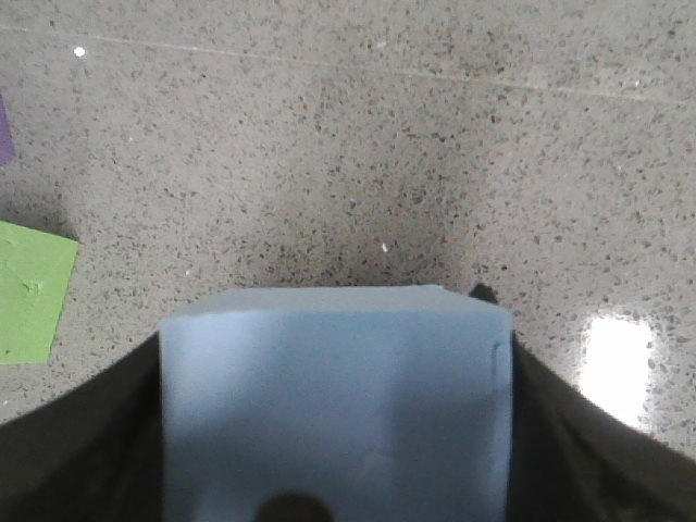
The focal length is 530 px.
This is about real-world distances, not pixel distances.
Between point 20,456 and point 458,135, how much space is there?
19.7cm

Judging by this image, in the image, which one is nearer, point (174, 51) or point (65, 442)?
point (65, 442)

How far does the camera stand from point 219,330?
0.09 meters

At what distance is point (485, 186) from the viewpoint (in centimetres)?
22.0

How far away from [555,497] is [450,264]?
140 mm

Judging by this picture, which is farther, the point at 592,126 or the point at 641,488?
the point at 592,126

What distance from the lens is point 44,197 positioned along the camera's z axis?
275 mm

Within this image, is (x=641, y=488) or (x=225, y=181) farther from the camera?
(x=225, y=181)

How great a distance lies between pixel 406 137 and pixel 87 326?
17.2 centimetres

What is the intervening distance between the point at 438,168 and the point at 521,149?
0.111 ft

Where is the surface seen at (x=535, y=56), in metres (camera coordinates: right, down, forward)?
(0.079, -0.076, 0.226)

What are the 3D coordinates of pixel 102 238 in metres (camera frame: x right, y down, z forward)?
(-0.120, 0.001, 0.261)

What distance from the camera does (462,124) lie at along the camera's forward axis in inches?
8.96

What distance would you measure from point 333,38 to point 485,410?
0.21 meters

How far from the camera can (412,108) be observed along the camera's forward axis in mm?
235

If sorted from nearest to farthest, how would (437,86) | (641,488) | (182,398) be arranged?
(641,488) < (182,398) < (437,86)

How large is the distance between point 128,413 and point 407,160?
0.564ft

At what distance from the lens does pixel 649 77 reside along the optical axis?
21.3cm

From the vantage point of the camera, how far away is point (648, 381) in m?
0.19

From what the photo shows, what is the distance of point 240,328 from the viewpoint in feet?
0.28

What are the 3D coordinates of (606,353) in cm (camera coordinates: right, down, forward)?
(9.4, 4.3, 19.6)

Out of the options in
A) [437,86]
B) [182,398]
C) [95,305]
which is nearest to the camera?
[182,398]

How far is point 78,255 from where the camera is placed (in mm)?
262
